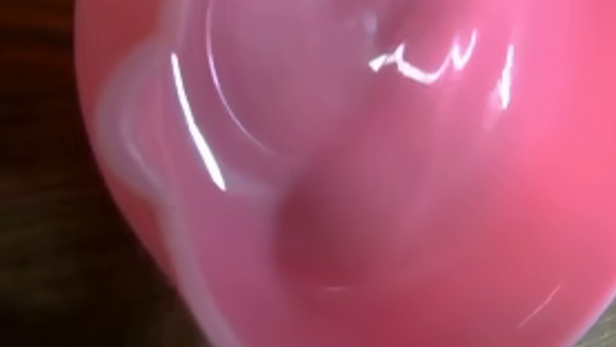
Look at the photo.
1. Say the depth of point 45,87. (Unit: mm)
78 millimeters
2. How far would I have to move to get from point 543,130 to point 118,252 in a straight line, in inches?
2.2 inches
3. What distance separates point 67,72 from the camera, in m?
0.078 meters
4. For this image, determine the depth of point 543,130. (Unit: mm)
97 millimeters
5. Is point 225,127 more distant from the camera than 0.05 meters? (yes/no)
yes
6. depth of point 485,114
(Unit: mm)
99 millimeters
